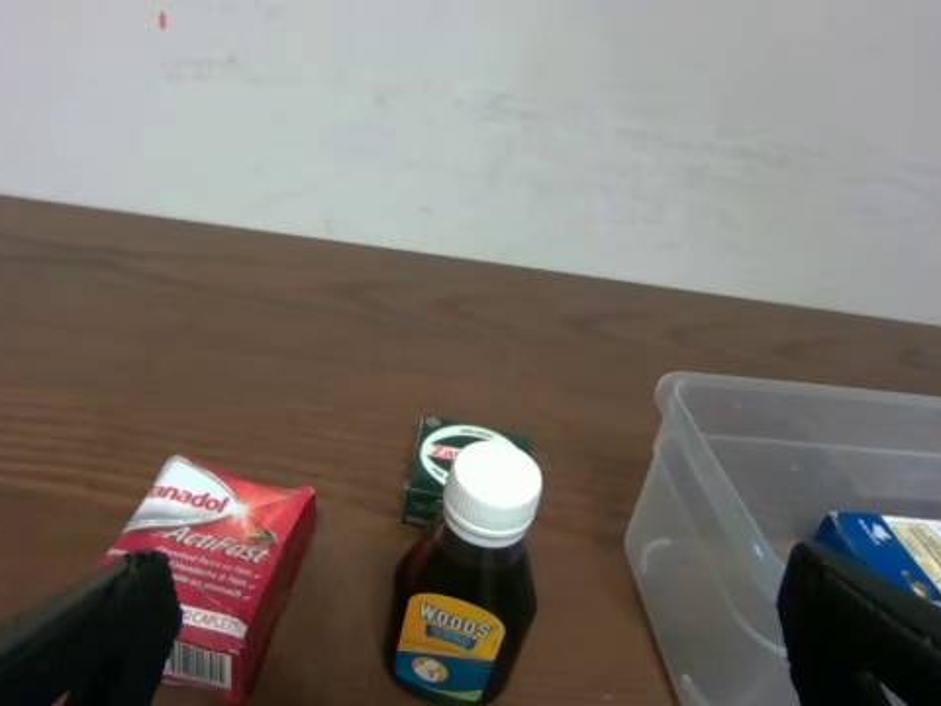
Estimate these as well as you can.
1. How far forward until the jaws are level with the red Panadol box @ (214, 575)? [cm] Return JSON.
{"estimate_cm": 10.6}
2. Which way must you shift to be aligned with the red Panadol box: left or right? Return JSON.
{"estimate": "left"}
